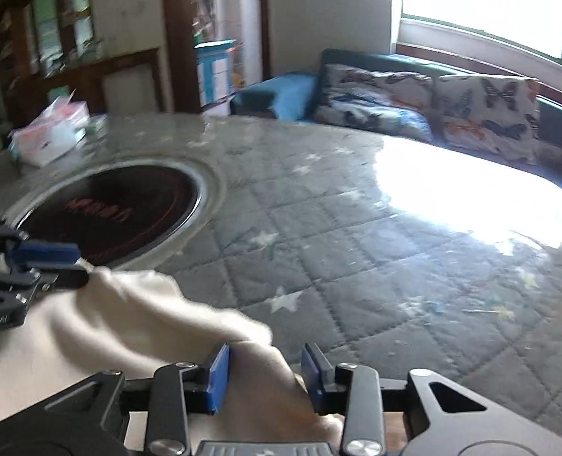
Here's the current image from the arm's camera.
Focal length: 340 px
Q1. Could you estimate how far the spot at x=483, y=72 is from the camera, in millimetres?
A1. approx. 1822 millimetres

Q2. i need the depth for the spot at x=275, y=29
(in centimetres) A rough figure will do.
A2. approx. 191 centimetres

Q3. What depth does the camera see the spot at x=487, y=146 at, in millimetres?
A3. approx. 1491 millimetres

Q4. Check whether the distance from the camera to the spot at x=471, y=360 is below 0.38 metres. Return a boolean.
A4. true

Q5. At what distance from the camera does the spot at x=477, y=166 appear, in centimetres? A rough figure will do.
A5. approx. 43 centimetres

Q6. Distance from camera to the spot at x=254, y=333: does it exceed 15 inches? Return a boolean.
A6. false

